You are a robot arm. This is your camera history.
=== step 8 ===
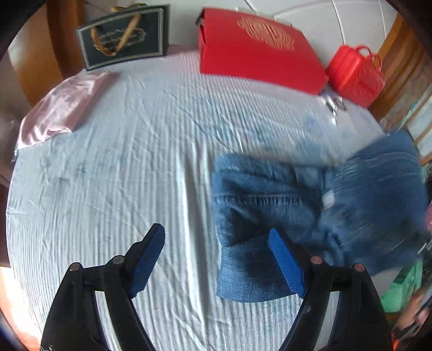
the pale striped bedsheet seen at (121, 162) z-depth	0.22 meters
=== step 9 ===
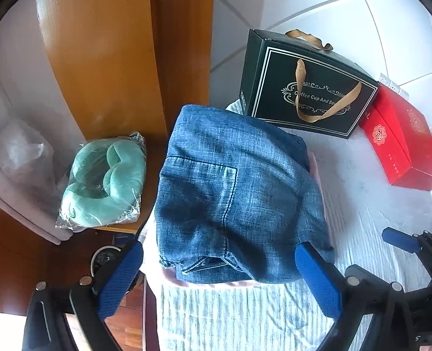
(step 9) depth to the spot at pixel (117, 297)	0.06 meters
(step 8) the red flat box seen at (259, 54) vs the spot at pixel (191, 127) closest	the spot at pixel (191, 127)
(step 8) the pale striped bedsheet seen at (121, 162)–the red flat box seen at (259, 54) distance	0.39 meters
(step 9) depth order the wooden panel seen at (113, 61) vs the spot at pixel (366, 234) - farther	the wooden panel seen at (113, 61)
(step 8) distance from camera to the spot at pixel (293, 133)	0.31 meters
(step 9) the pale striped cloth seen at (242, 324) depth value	0.16 meters
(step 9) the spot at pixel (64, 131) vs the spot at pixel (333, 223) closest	the spot at pixel (333, 223)
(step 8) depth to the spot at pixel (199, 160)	0.24 meters
